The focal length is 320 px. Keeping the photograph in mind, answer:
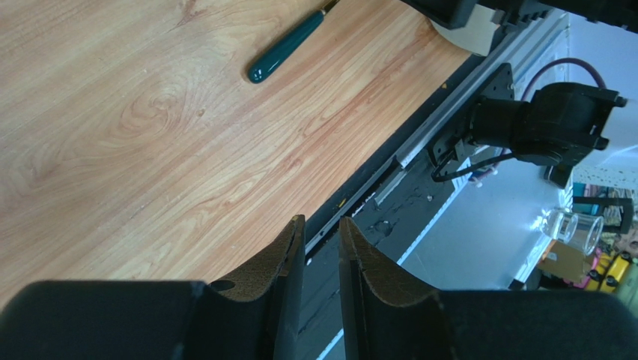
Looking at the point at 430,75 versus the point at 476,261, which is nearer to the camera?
the point at 430,75

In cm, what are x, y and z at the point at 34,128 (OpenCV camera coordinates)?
(-16.9, -3.2, 18.6)

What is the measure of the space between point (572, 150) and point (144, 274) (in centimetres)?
42.7

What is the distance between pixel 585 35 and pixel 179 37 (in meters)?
0.683

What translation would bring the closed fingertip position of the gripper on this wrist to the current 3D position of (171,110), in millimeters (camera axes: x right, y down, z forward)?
(-106, -69, 78)

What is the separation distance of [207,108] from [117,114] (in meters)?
0.059

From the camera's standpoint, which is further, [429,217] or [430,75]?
[429,217]

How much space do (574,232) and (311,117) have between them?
73.5 cm

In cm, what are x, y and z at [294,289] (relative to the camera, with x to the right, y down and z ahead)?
(-1.0, 3.7, 11.1)

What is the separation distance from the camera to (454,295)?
3.3 centimetres

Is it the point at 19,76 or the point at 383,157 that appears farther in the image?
the point at 383,157

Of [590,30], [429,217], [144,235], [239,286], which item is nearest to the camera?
[239,286]

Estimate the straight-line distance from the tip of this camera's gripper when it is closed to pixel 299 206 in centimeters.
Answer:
17.1

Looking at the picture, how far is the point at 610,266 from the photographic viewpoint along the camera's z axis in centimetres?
337.3

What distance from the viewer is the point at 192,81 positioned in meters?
0.231

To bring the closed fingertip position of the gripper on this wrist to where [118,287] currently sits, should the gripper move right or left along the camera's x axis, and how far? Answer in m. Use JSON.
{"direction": "left", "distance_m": 0.020}

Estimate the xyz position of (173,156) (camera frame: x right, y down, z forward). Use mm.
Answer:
(-111, -20, 236)

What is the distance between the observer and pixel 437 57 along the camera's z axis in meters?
0.385

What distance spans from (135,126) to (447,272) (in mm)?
493

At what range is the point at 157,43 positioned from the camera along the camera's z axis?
0.695ft

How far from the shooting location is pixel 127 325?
31 mm

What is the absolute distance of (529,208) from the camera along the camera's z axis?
68.7 centimetres

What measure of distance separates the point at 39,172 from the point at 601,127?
476mm

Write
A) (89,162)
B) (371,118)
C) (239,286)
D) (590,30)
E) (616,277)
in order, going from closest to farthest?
(239,286) < (89,162) < (371,118) < (590,30) < (616,277)

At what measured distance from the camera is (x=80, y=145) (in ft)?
0.661

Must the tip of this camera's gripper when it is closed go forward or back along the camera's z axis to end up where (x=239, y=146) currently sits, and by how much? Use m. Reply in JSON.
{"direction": "forward", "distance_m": 0.116}

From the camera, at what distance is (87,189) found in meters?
0.210
